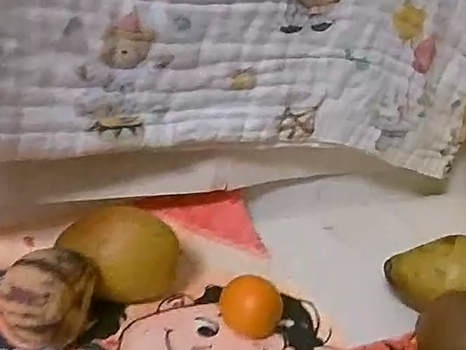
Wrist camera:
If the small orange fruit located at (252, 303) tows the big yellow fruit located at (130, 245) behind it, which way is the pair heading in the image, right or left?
right

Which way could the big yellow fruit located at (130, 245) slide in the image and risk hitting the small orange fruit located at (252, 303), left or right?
right

